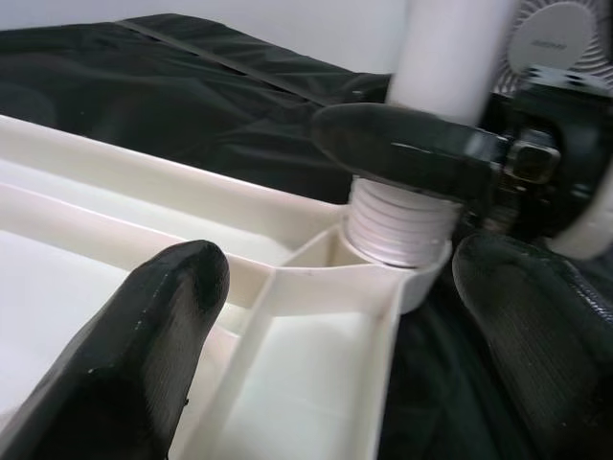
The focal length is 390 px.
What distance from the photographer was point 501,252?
81 millimetres

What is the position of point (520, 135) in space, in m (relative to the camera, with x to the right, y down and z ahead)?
(0.061, -0.027, 0.113)

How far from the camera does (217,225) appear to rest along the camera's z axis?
19.8 centimetres

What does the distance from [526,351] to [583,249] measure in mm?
70

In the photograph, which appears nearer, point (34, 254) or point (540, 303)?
point (540, 303)

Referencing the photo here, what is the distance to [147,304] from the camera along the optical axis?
0.208ft

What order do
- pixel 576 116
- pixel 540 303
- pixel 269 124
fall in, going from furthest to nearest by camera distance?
pixel 269 124 > pixel 576 116 > pixel 540 303

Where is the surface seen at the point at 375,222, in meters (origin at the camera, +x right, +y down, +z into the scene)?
(0.025, -0.002, 0.154)

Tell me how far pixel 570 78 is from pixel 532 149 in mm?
34

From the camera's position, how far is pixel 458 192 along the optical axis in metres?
0.114

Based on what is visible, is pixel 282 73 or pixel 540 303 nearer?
pixel 540 303

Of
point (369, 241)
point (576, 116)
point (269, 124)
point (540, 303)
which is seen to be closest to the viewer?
point (540, 303)

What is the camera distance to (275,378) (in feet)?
0.484

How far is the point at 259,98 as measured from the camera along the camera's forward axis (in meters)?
0.336

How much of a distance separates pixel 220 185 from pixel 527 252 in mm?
149

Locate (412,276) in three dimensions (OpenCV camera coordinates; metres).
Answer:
(0.041, 0.019, 0.158)

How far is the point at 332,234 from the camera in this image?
17.9cm

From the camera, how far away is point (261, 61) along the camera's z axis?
39.2cm

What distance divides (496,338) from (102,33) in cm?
48.6

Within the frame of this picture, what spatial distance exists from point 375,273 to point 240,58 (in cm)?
31.8

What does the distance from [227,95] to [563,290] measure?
31.9 centimetres

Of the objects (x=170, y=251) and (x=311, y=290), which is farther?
(x=311, y=290)

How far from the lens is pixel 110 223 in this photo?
0.175 meters
